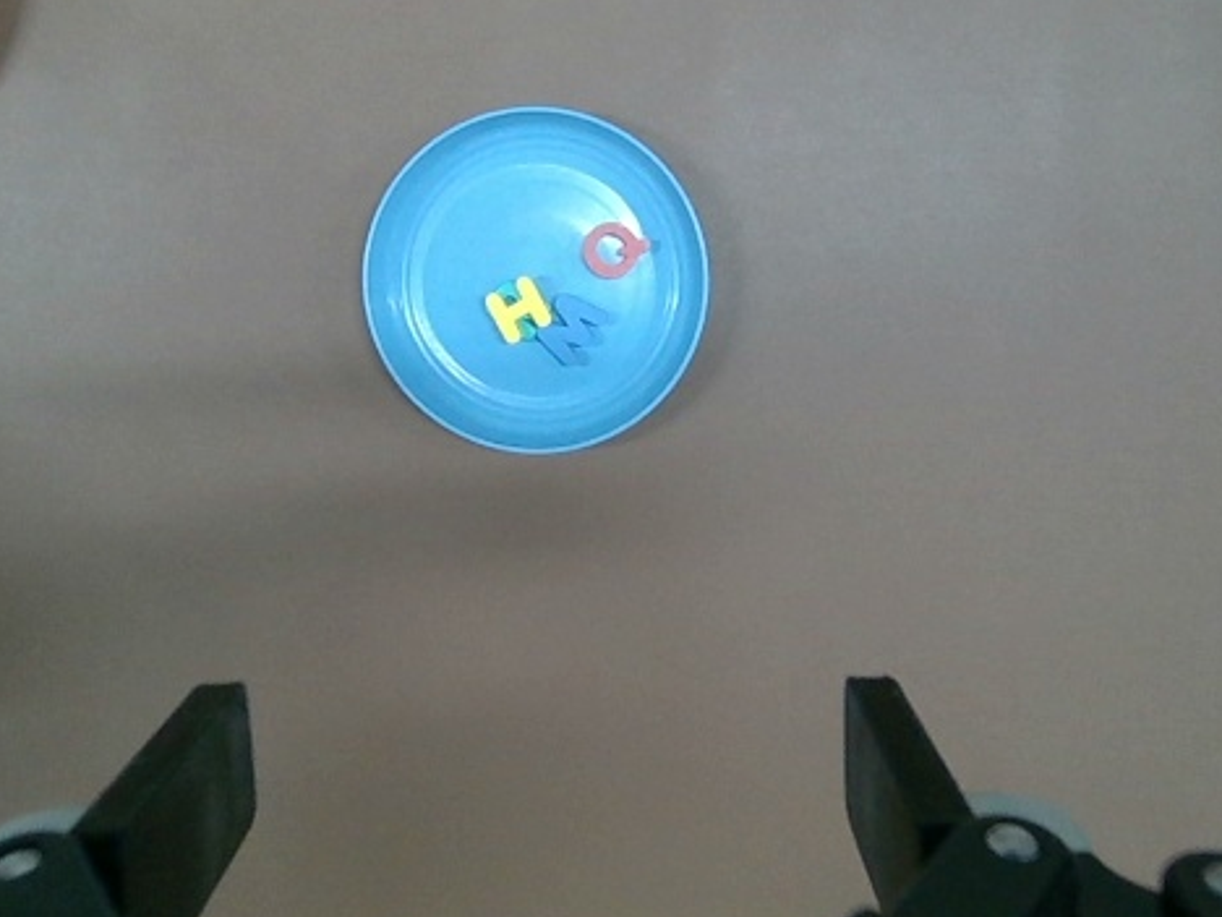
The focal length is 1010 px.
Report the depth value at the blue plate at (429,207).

0.590 m.

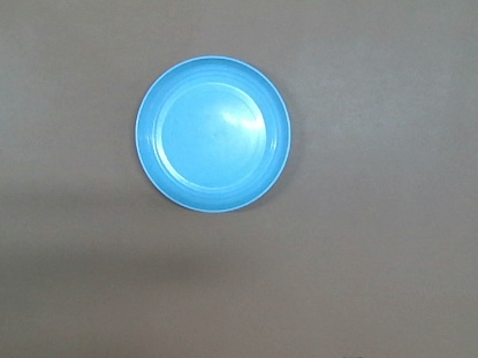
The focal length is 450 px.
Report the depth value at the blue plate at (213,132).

0.584 m.

